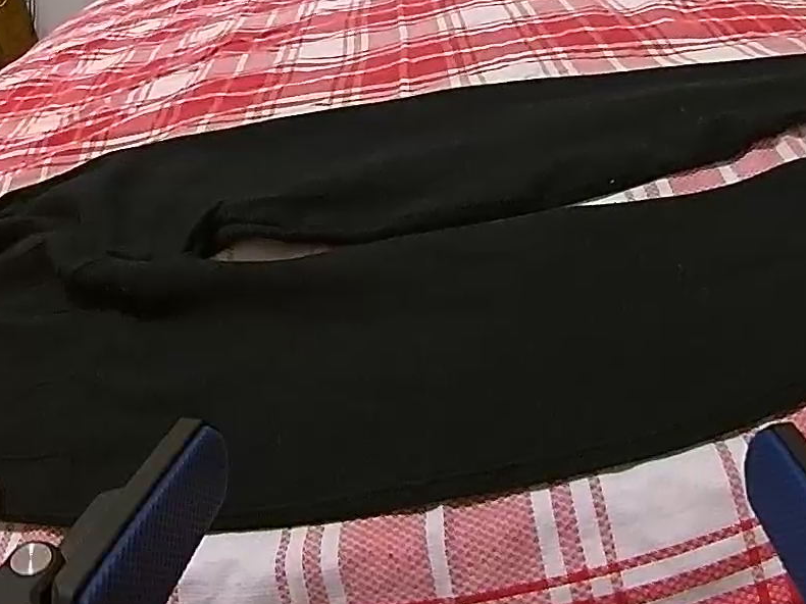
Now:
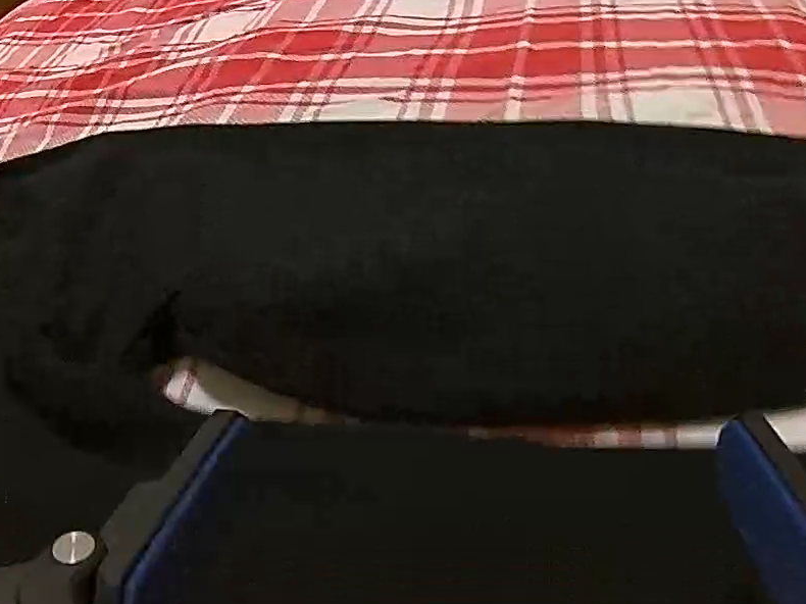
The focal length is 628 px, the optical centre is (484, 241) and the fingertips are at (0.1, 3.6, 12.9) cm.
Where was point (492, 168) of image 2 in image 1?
[406, 116]
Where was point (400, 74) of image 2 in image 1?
[321, 91]
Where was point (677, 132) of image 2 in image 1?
[517, 83]
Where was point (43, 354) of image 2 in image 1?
[118, 263]
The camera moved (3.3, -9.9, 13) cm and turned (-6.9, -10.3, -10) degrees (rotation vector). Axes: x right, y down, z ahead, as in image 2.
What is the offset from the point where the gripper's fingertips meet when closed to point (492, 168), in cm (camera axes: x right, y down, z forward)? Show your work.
Same point in image 1: (406, 116)
Lens distortion: small
Corrected for the turn = (406, 116) rotated by (6.9, 10.3, 10) degrees = (549, 34)
Parallax in y = 34 - 168 = -134 px
Pixels from centre = 34 - 241 = -207 px
Depth = (focal length * move down - pixels from centre * move ahead) / parallax = (628 * (-9.9) - (-207) * 13) / (-134) = (-6217.2 - (-2691)) / (-134) = -3526.2 / (-134) = 26.3 cm
Right of the camera = (x - centre x) * depth / focal length = (492 - 484) * 26.3 / 628 = 0.3 cm
Down from the camera = (y - centre y) * depth / focal length = (168 - 241) * 26.3 / 628 = -3.1 cm
From the fingertips = (right, down, depth) - fingertips = (0.3, -3.1, 26.3) - (0.1, 3.6, 12.9) = (0.2, -6.7, 13.4) cm
Between the fingers? no
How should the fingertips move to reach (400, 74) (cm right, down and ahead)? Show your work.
Same point in image 1: (321, 91)
Lens distortion: too large to triangulate
Depth by eye ≈ 35.7 cm
Right of the camera ≈ -4.9 cm
Down from the camera ≈ -9.8 cm
From the fingertips = (right, down, depth) - fingertips = (-4.9, -9.8, 35.7) - (0.1, 3.6, 12.9) = (-5.0, -13.4, 22.8) cm
Between the fingers? no
